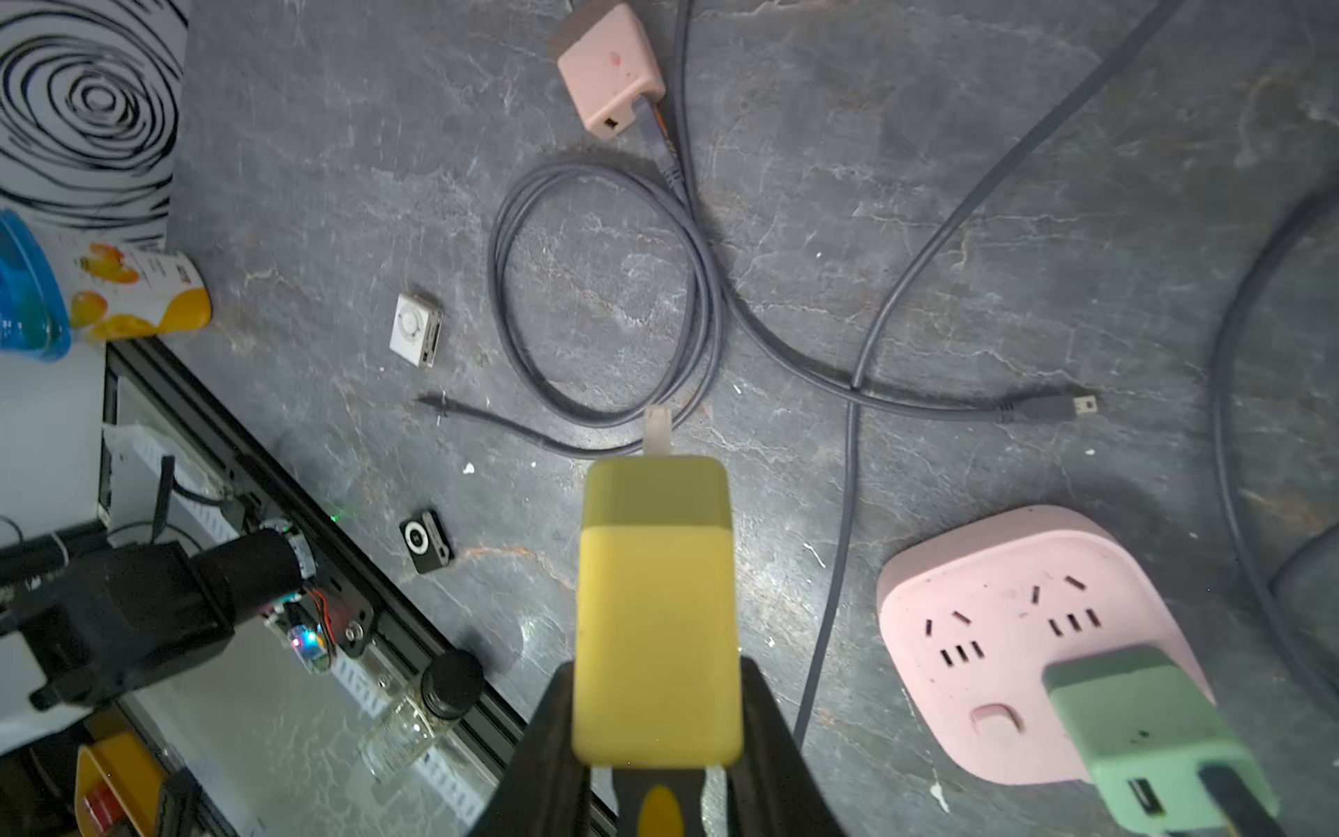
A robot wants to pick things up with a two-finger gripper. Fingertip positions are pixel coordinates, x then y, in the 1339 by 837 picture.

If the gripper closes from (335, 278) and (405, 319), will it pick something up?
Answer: No

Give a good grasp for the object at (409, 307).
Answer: [[384, 304], [458, 357]]

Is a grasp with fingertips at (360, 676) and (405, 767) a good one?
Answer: No

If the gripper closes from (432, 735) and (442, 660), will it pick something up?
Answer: No

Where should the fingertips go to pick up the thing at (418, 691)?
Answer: [[407, 669], [457, 740]]

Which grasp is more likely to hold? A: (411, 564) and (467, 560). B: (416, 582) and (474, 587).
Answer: A

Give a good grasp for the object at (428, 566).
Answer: [[408, 500], [454, 579]]

